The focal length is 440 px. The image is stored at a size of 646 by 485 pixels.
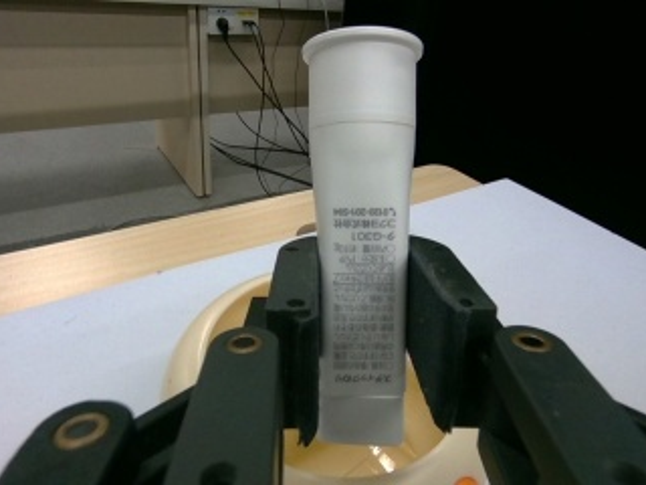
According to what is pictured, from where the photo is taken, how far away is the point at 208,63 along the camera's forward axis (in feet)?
4.98

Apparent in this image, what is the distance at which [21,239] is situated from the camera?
1.46 m

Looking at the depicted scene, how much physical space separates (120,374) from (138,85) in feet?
4.65

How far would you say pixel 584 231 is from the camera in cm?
43.8

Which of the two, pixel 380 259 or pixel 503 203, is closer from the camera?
pixel 380 259

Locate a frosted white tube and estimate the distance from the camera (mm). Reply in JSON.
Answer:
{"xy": [362, 203], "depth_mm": 87}

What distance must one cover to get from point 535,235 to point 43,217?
1674 millimetres

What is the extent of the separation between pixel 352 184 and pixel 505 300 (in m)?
0.28

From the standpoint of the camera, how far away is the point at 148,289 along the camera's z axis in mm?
297

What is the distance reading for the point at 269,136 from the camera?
1866mm

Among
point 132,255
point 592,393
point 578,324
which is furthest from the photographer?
point 132,255

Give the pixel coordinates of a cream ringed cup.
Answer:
(198, 338)

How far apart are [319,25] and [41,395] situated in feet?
5.50

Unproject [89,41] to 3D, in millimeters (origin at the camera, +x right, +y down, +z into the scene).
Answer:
(-687, -593, 1287)

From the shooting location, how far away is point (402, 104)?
0.09 meters

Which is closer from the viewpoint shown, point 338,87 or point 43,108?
point 338,87

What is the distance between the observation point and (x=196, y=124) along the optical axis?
1.62 m

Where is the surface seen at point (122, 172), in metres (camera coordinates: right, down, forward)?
(-0.873, -0.303, 1.907)

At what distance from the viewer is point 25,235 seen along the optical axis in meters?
1.48
